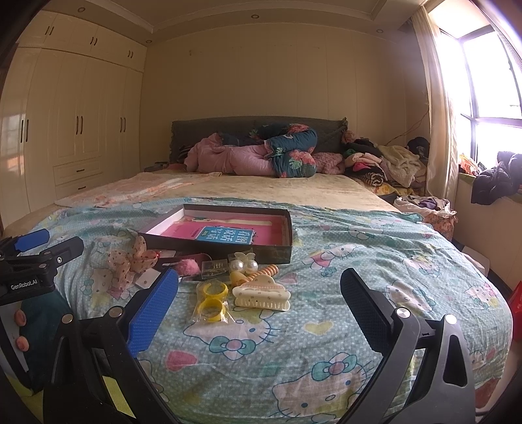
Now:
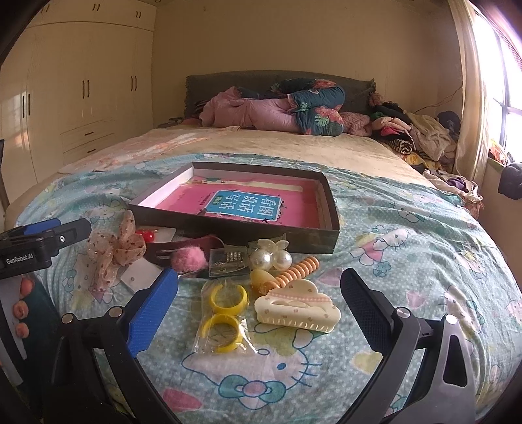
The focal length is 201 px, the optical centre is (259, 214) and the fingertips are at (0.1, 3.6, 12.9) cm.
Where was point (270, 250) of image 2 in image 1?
[243, 259]
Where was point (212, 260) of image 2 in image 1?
[203, 268]
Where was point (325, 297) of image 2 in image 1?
[279, 285]
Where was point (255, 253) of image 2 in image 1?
[232, 262]
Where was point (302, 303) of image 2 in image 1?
[264, 289]
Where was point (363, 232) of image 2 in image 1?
[317, 249]
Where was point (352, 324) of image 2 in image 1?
[303, 305]
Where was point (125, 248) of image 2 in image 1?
[141, 259]
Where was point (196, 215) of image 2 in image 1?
[191, 240]
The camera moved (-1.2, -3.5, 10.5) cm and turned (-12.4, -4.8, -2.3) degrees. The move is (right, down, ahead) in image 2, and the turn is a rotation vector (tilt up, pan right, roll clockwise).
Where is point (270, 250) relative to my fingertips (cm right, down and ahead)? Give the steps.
Same point in image 1: (243, 259)
Lens distortion: small
Corrected for the turn = (243, 259) rotated by (12.4, 4.8, 2.3) degrees = (259, 214)
Disparity in y = 214 - 250 = -36 px
Pixels from centre = 214 - 214 = 0 px
Depth = (focal length * move down - pixels from centre * move ahead) / disparity = (201 * (-3.5) - 0 * 10.5) / (-36) = (-703.5 - 0) / (-36) = -703.5 / (-36) = 19.5 cm
Right of the camera: about 1.2 cm
Down from the camera: about 3.6 cm
From the fingertips = (right, down, depth) - fingertips = (1.2, 3.6, 19.5) - (0.1, 3.6, 12.9) = (1.1, 0.0, 6.6) cm
Would the fingertips close on that exact spot? no
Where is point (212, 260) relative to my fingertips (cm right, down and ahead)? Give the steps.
Same point in image 1: (203, 268)
Lens distortion: small
Corrected for the turn = (203, 268) rotated by (12.4, 4.8, 2.3) degrees = (221, 221)
Disparity in y = 221 - 260 = -39 px
Pixels from centre = 221 - 214 = 7 px
Depth = (focal length * move down - pixels from centre * move ahead) / disparity = (201 * (-3.5) - 7 * 10.5) / (-39) = (-703.5 - 73.5) / (-39) = -777 / (-39) = 19.9 cm
Right of the camera: about -4.8 cm
Down from the camera: about 4.8 cm
From the fingertips = (right, down, depth) - fingertips = (-4.8, 4.8, 19.9) - (0.1, 3.6, 12.9) = (-4.9, 1.2, 7.0) cm
Would the fingertips close on that exact spot? no
